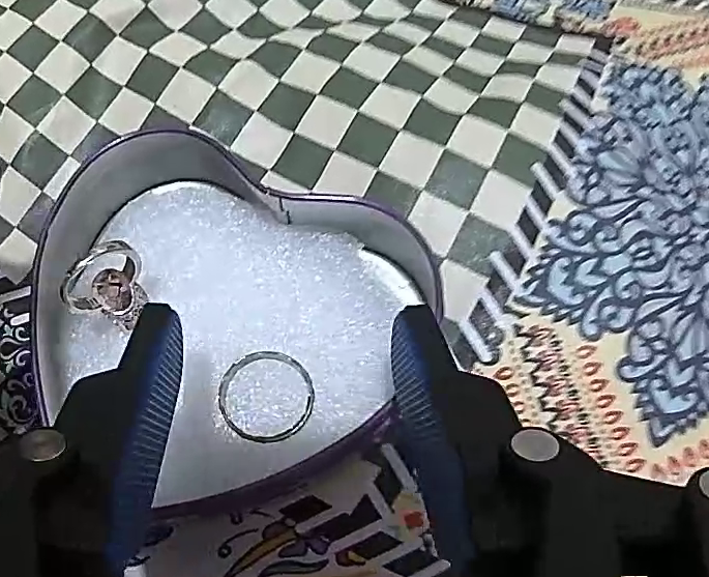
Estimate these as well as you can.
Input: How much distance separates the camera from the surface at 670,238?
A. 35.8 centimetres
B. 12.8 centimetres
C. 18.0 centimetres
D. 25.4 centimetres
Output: C
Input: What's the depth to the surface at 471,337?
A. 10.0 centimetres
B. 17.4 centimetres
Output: B
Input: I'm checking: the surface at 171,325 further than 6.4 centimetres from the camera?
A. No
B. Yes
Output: B
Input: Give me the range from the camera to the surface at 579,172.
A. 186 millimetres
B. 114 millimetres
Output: A
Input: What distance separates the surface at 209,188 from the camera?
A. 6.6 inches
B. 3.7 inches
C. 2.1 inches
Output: A
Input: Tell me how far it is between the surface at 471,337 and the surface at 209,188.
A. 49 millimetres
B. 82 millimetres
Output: B
